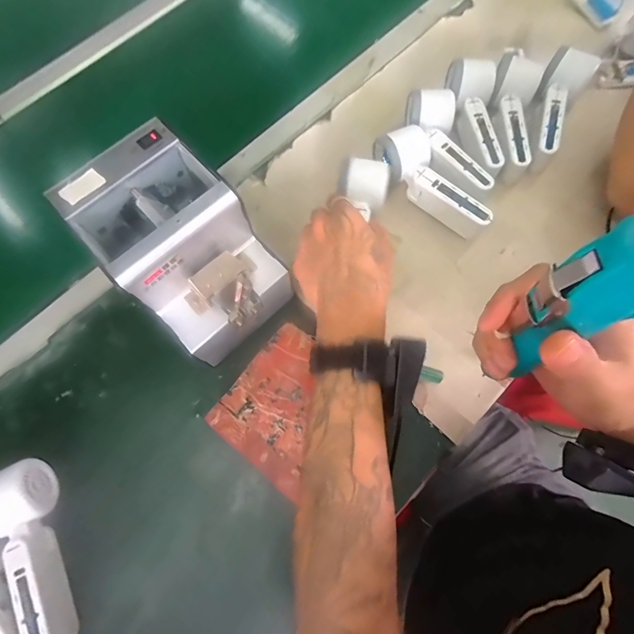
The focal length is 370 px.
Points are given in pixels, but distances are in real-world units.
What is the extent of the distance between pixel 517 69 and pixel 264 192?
35.3 cm

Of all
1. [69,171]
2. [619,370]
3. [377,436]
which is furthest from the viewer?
[69,171]

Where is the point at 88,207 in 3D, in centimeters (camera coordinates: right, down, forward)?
(-19.5, -9.4, 31.8)

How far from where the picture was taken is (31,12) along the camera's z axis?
46.53 inches

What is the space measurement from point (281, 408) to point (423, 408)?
0.15 m

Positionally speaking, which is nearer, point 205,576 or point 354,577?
point 354,577

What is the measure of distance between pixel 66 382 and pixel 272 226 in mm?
298

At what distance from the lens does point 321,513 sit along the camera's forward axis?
259 mm

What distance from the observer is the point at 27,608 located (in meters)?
0.31

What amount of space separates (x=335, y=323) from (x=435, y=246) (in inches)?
8.13

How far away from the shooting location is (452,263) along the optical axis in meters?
0.44

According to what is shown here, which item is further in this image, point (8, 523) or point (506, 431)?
point (506, 431)

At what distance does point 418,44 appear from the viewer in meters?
0.57

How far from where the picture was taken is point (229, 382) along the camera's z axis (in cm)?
41.3

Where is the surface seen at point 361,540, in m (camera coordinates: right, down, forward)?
(0.030, 0.151, 0.251)

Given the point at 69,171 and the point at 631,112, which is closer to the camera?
the point at 631,112

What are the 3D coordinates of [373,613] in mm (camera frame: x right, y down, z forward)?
(36, 189, 238)

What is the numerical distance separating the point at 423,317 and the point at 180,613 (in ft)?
1.26

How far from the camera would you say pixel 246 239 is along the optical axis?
1.226ft

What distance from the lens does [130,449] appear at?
38.1cm

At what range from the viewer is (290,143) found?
49.5 centimetres

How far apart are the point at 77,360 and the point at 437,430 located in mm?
405

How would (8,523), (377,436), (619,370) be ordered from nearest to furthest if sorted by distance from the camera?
(619,370)
(377,436)
(8,523)
